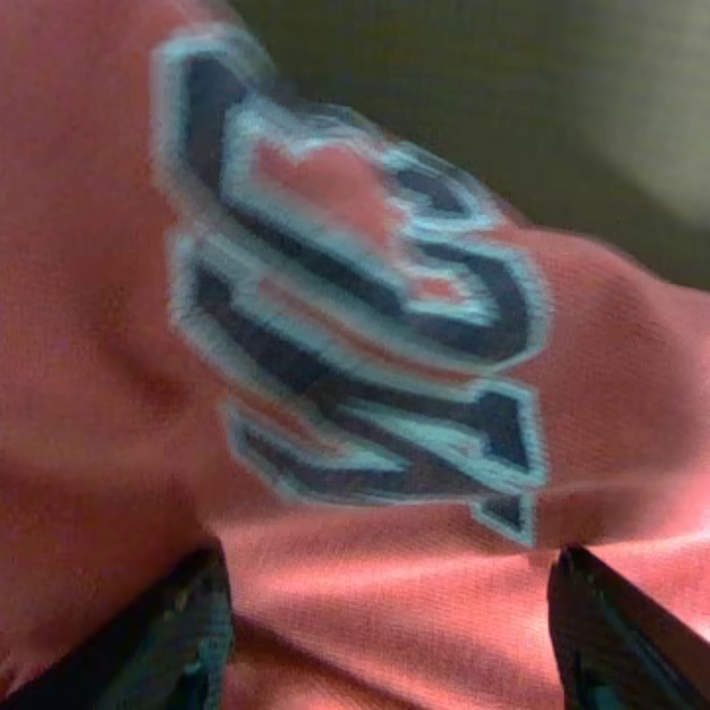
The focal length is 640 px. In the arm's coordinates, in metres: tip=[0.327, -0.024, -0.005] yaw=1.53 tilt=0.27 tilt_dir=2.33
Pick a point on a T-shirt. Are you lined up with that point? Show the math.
T-shirt: pixel (158, 318)
Going straight down, the gripper lands at: (379, 570)
Error right in the image ≈ -0.030 m
Error up in the image ≈ 0.040 m
Image right, in the arm's axes = (cos(yaw), sin(yaw)) = (cos(1.53), sin(1.53)) = (0.041, 0.999)
Image up, in the arm's axes = (-sin(yaw), cos(yaw)) = (-0.999, 0.041)
Move = error right × image right + error up × image up = -0.030 × (0.041, 0.999) + 0.040 × (-0.999, 0.041) = (-0.041, -0.028) m
Target = tip + move = (0.327, -0.024) + (-0.041, -0.028) = (0.286, -0.052) m
Distance to move = √((-0.041)² + (-0.028)²) = 0.050 m
Lined up (within 0.02 m)? 0.050 ≥ 0.02, so no
